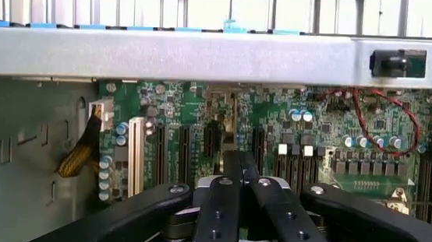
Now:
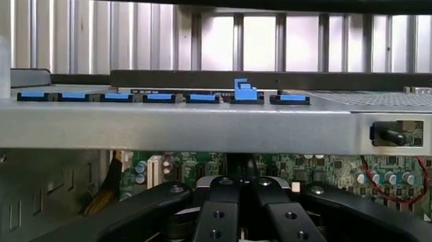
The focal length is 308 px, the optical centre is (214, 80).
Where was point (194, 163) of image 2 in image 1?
[178, 125]
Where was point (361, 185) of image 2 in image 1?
[348, 149]
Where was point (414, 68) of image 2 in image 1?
[405, 34]
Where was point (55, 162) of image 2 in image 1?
[27, 112]
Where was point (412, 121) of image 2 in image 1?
[414, 51]
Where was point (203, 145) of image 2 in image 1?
[187, 72]
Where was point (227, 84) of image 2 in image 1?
hidden
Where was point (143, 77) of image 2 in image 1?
hidden
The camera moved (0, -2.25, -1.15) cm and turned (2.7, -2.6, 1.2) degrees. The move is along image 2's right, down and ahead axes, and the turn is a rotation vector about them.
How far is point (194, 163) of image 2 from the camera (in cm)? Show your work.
In image 1: (178, 125)
Lens distortion: small
Without the rotation = (178, 125) rotated by (-2.7, 2.6, -1.2) degrees = (193, 140)
Parallax in y = 140 - 163 = -23 px
Pixels from centre = 140 - 80 = 60 px
Depth = (focal length * move down - pixels from centre * move ahead) / parallax = (308 * (-2.25) - 60 * (-1.15)) / (-23) = (-693 - (-69)) / (-23) = -624 / (-23) = 27.1 cm
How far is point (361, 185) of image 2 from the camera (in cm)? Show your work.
In image 1: (348, 149)
Lens distortion: small
Without the rotation = (348, 149) rotated by (-2.7, 2.6, -1.2) degrees = (368, 163)
Parallax in y = 163 - 185 = -22 px
Pixels from centre = 163 - 80 = 83 px
Depth = (focal length * move down - pixels from centre * move ahead) / parallax = (308 * (-2.25) - 83 * (-1.15)) / (-22) = (-693 - (-95.45)) / (-22) = -597.55 / (-22) = 27.2 cm
